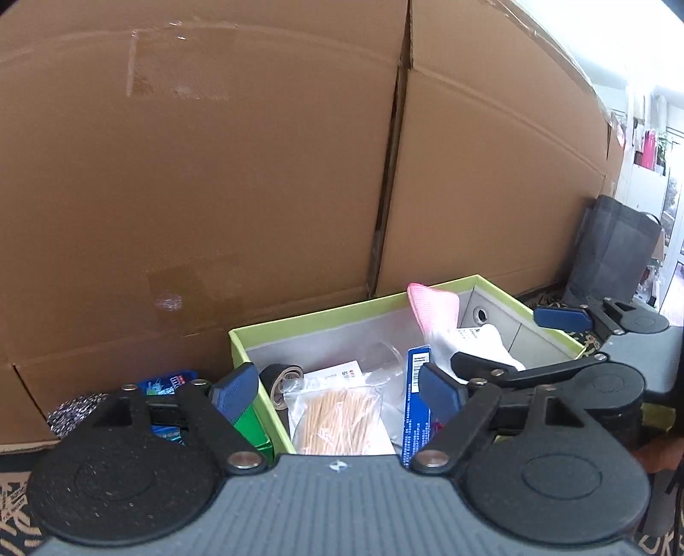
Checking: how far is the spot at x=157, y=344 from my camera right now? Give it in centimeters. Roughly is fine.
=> 21 centimeters
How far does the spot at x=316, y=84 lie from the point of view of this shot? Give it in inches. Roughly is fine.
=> 8 inches
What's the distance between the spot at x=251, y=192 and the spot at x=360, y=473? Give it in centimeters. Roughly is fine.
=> 20 centimeters
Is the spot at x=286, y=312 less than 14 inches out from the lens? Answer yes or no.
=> yes
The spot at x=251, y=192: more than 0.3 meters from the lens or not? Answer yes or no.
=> no
